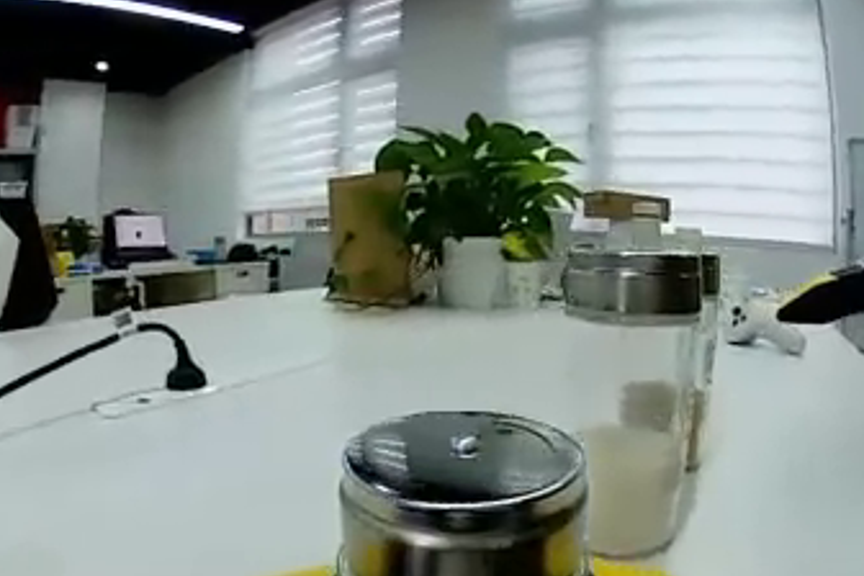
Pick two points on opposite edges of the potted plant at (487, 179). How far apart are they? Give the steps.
Real span ≈ 31.3 cm
Opposite edges: (415, 252), (535, 132)
Span in pixels = sqrt((535 - 415)^2 + (252 - 132)^2) = 170 px
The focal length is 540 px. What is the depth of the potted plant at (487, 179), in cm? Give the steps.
Distance = focal length * real span / span in pixels = 540 * 31.3 / 170 = 99.4 cm
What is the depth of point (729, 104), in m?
2.08
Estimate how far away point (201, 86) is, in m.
4.25
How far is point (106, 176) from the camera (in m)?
4.17
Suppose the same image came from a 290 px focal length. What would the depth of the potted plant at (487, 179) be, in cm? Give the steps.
Distance = focal length * real span / span in pixels = 290 * 31.3 / 170 = 53.4 cm
